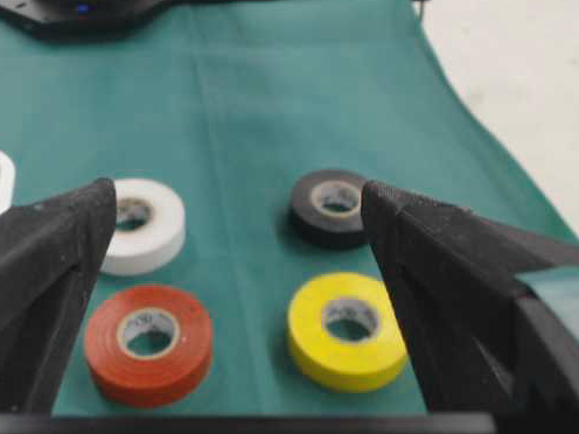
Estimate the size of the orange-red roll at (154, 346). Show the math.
Physical span: about 7.2 cm
Opposite edges: (84, 346), (211, 346)
Apparent span = 211 - 84 = 127 px
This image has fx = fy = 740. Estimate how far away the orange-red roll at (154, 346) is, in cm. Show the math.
Depth = focal length * physical span / apparent span = 740 * 7.2 / 127 = 42.0 cm
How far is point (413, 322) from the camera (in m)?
0.138
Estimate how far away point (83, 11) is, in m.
0.720
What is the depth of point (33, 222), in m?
0.123
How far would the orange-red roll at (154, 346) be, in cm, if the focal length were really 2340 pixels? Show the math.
Depth = focal length * physical span / apparent span = 2340 * 7.2 / 127 = 132.7 cm
